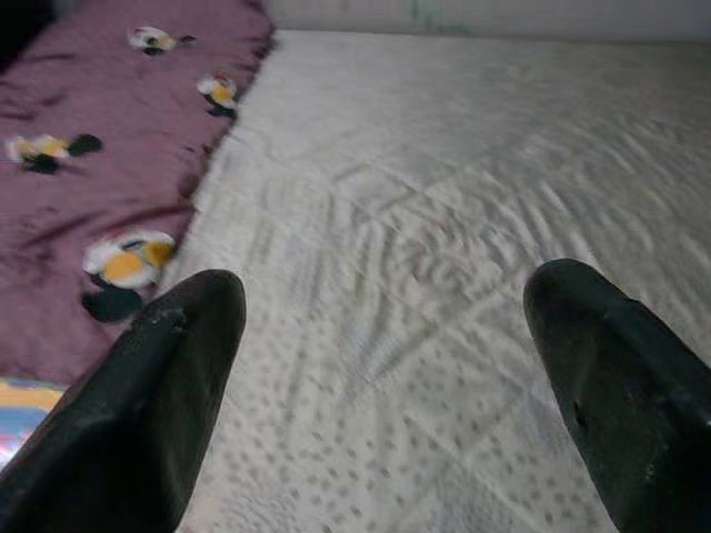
Between the point at <316, 451> and the point at <283, 501>, what's the distance? I need it in cm. No need to be exact.
4
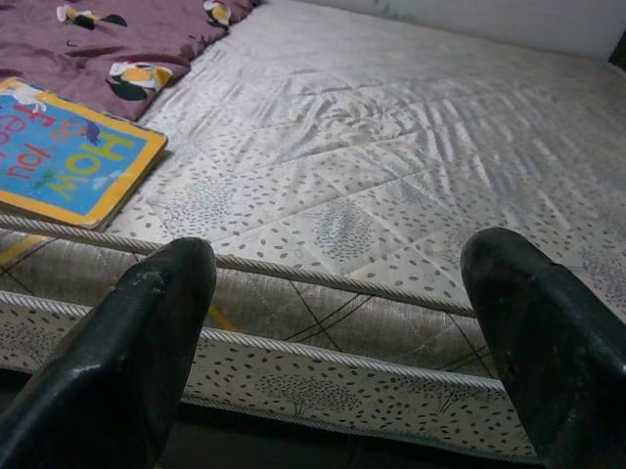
Between the point at <590, 234> and the point at <231, 61>, what's the distance? I need it in cm. No need to be exact.
67
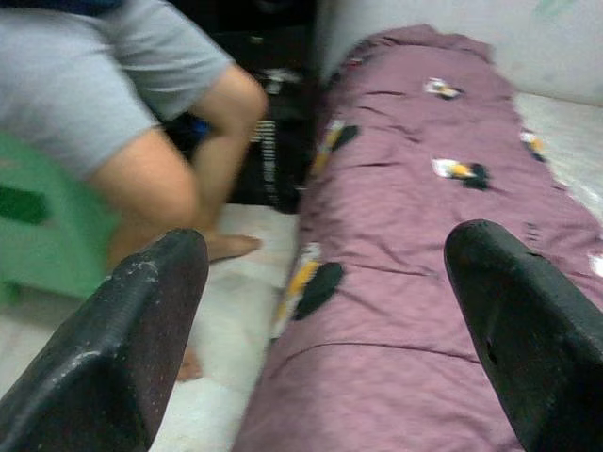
Between the point at <86, 163> and the point at <318, 231>, what's the distance? I need it in cm. No need to be exact.
38
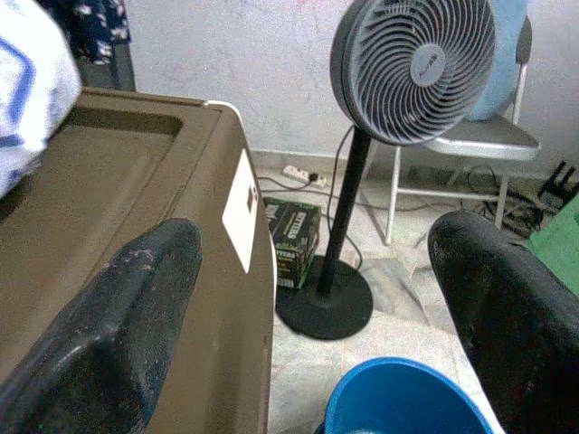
Between the point at <77, 37> and the point at <96, 19>, what's the distance? I need it in cm. No need to be exact.
6
